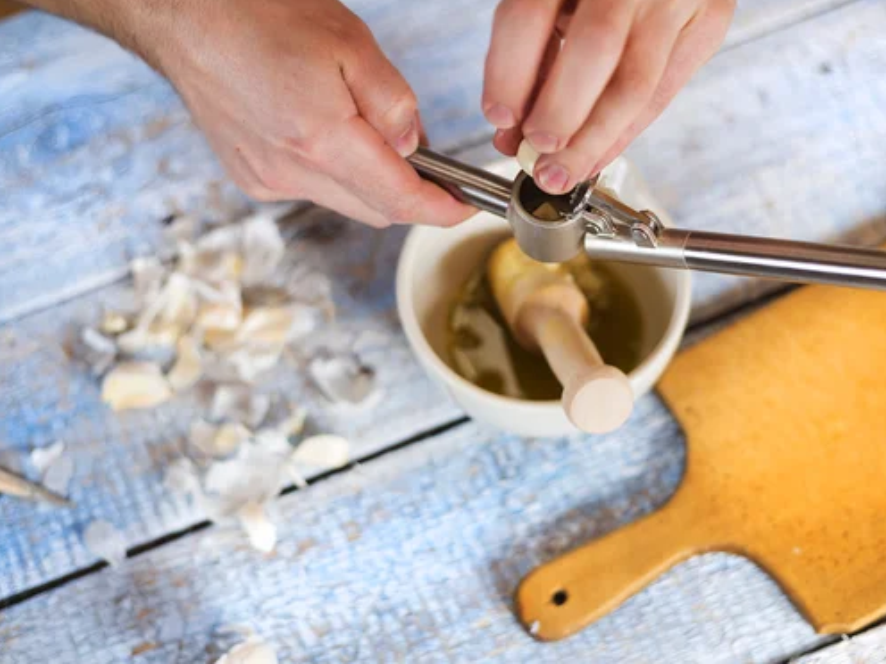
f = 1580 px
I'd like to know the width of the wooden pestle.

1.2 inches

Can I get the width of the garlic clove located at (x=134, y=386)?

0.9 inches

Wider than 3 inches? I mean the white bowl.

yes

How far into the scene is the stainless steel garlic press, counting from the camera?

24.4 inches

